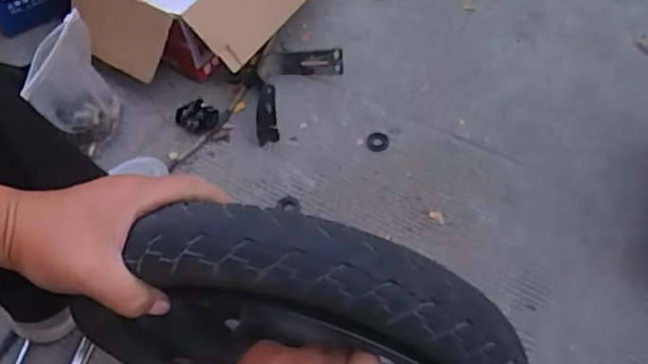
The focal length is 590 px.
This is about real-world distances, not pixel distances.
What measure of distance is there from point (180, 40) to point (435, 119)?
1.223 feet

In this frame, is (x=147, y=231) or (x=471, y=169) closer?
(x=147, y=231)

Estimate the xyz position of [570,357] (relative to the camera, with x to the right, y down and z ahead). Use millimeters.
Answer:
(268, 191, 638)

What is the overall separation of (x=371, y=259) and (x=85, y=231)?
0.554 ft

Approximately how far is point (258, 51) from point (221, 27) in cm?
8.2

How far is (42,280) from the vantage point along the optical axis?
34.3cm

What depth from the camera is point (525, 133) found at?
0.804 m

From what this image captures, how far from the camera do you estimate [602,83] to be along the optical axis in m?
0.878

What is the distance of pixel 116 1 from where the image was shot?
0.821 meters

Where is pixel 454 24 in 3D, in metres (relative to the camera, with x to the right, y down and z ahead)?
(0.210, -0.254, 0.947)

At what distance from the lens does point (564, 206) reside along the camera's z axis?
73.9 cm

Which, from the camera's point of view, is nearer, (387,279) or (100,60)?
(387,279)

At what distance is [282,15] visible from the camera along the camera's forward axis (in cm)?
85.1

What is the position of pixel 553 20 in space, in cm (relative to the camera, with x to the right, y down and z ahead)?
(36.7, -25.8, 93.8)

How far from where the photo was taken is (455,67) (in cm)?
87.2

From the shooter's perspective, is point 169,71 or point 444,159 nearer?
point 444,159

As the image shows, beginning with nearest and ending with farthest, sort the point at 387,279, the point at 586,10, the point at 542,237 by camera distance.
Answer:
1. the point at 387,279
2. the point at 542,237
3. the point at 586,10

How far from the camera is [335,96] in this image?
0.867 m

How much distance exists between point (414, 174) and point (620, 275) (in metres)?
0.273

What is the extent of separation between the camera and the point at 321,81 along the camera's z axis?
884mm

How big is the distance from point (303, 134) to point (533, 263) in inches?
13.72

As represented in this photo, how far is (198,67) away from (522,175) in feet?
1.584

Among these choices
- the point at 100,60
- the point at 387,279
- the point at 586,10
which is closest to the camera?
the point at 387,279
